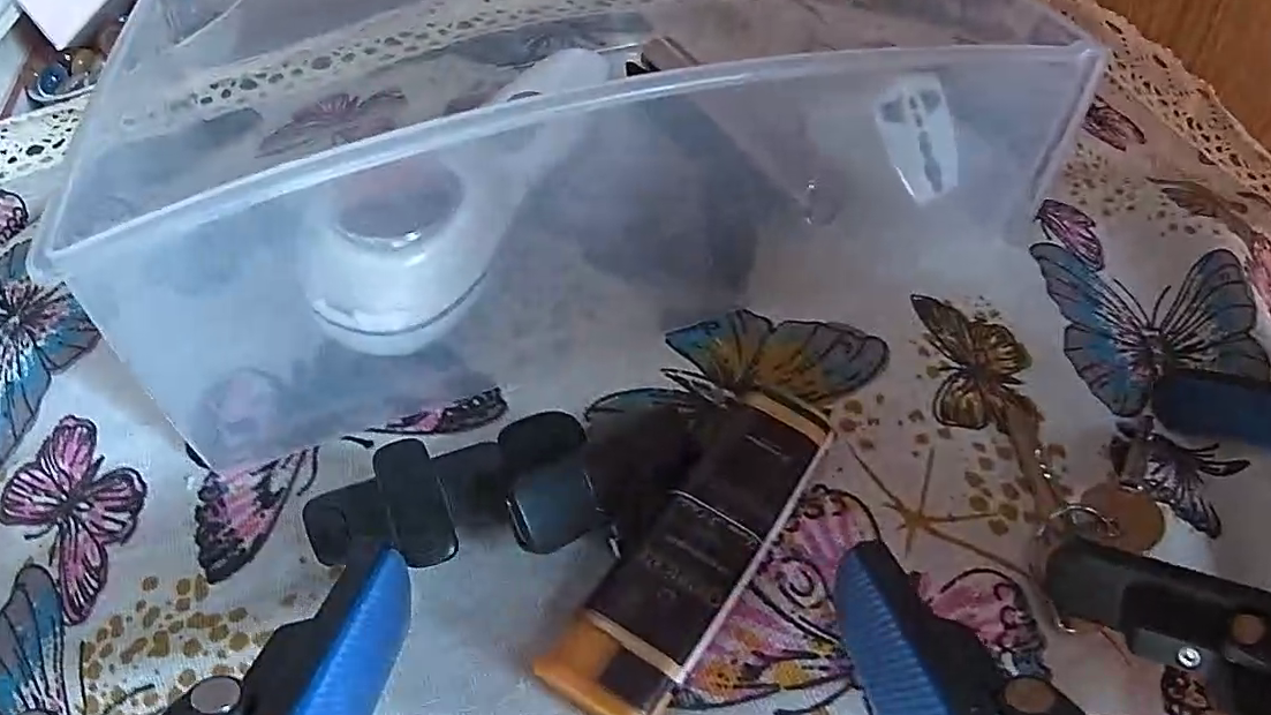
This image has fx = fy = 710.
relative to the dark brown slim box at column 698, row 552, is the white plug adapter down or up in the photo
up
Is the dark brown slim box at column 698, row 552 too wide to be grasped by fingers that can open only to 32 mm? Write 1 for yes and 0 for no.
0
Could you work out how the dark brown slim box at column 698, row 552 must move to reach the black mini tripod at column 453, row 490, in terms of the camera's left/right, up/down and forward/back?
left by 47 mm; up by 11 mm; forward by 4 mm
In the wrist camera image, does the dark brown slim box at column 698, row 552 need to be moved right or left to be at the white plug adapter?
right
